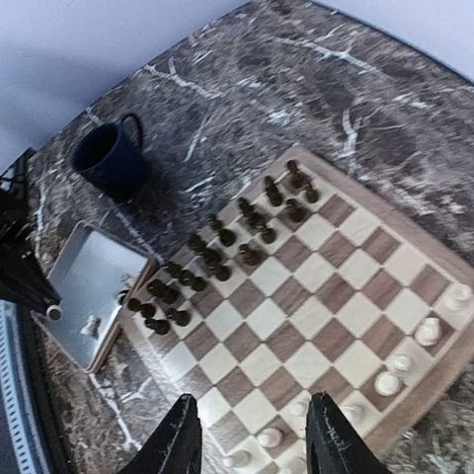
In the left-right direction, how far is the white pawn at (x=240, y=458) from the fingers? Answer in cm.
Answer: 1.1 centimetres to the left
Gripper vs the white pawn at (x=240, y=458) in the camera picture: move up or move down to point straight at it?
Answer: Down
What direction, left or right, puts the gripper in line with the dark blue mug?
Answer: Left
Forward distance along the tool axis, fingertips to the dark blue mug? Answer in cm.
Answer: 35.1 centimetres
